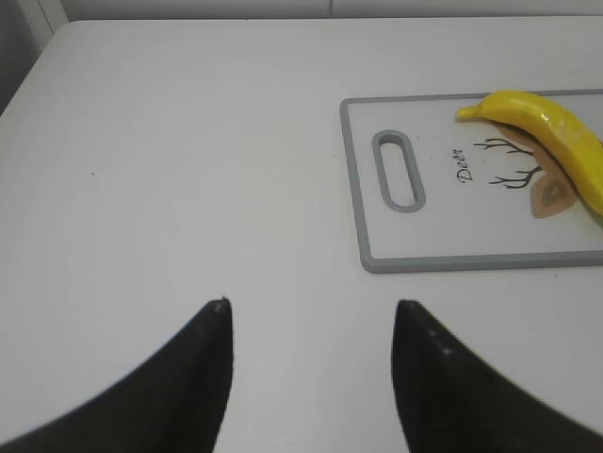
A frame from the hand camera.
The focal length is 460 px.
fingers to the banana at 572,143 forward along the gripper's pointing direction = 13.1 in.
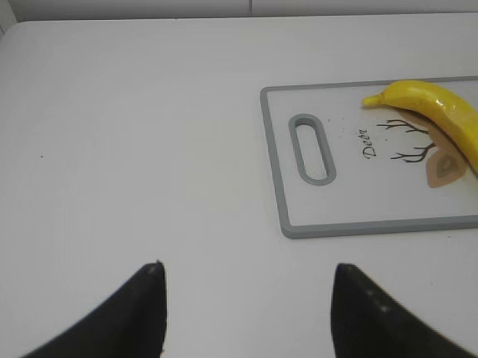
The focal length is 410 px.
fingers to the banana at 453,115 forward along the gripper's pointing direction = 13.9 in.
